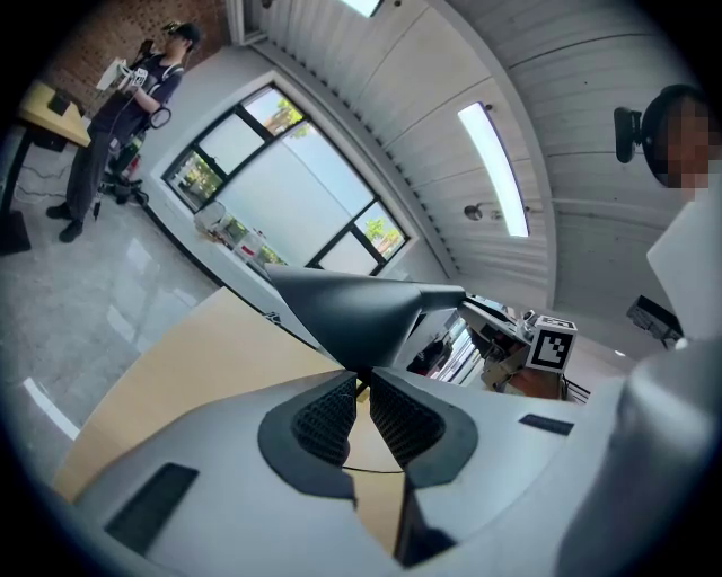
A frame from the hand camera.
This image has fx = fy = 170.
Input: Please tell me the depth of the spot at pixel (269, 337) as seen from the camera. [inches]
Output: 24.3 in
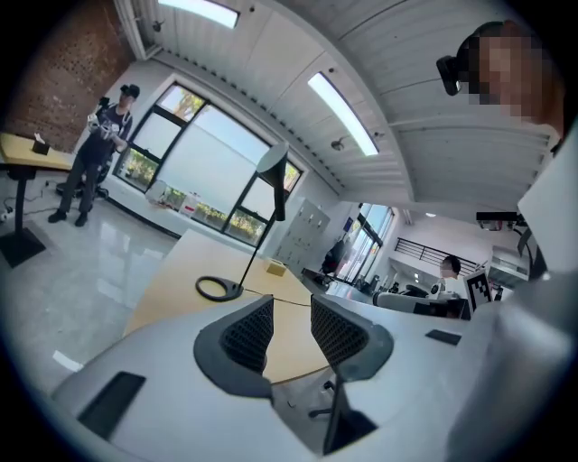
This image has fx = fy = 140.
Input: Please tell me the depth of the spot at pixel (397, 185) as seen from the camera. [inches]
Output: 87.1 in
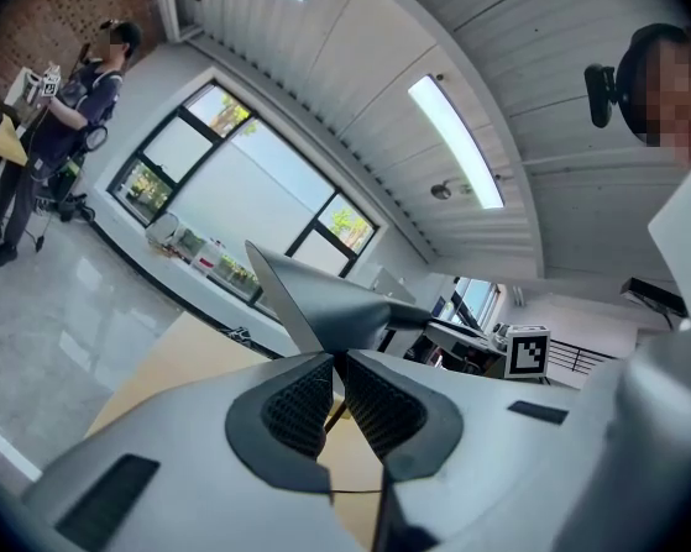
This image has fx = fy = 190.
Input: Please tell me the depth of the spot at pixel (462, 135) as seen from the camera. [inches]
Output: 37.8 in
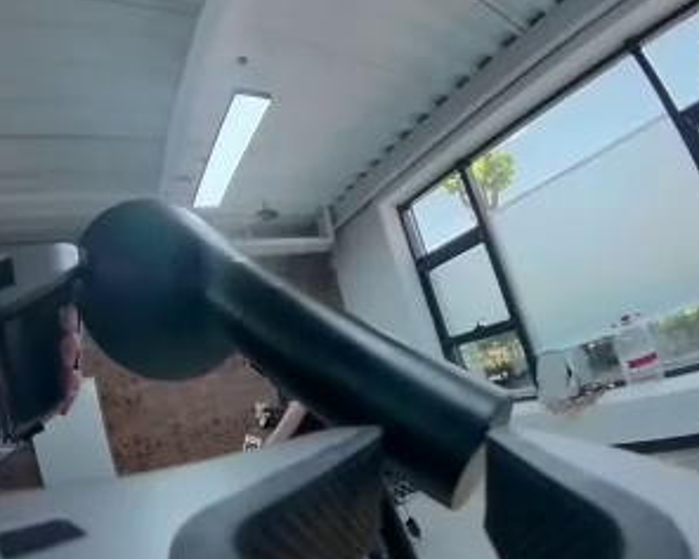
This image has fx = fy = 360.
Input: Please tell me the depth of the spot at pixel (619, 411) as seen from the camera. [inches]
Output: 69.4 in
